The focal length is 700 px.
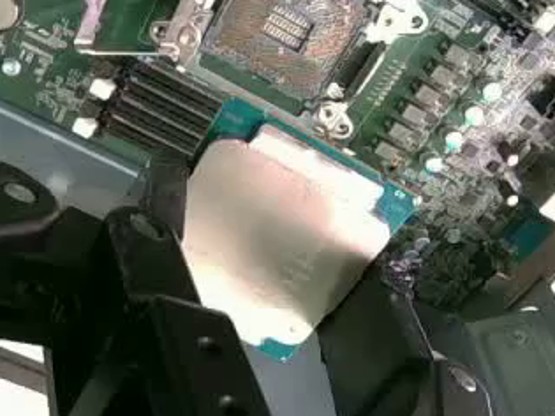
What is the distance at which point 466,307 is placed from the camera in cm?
37.5

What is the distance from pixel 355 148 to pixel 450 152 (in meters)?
0.045

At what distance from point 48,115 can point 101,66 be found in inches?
1.70

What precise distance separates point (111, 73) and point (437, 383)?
223mm

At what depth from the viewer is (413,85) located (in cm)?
32.2

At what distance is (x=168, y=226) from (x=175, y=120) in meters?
0.215

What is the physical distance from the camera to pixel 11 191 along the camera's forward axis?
101 millimetres

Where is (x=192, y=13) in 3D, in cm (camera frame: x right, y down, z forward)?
(-3.6, -8.0, 29.6)

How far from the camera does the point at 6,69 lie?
30.9 centimetres

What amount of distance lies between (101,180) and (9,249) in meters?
0.222

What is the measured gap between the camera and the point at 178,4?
28.9 cm

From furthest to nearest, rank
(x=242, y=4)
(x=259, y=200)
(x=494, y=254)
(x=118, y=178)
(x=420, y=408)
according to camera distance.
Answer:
1. (x=494, y=254)
2. (x=118, y=178)
3. (x=242, y=4)
4. (x=259, y=200)
5. (x=420, y=408)

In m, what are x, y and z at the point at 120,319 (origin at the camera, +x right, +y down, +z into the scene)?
(-0.021, 0.015, 0.092)

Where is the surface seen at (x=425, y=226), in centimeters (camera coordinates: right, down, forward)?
(7.4, 1.0, 36.2)

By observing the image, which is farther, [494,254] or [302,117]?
[494,254]

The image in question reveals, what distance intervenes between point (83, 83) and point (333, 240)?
0.670ft

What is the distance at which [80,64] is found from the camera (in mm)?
312

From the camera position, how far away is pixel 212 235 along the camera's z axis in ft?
0.476

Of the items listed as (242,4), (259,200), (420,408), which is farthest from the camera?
(242,4)

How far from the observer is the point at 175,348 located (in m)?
0.081

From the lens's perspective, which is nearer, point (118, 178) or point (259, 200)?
point (259, 200)

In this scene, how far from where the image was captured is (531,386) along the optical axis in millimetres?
292
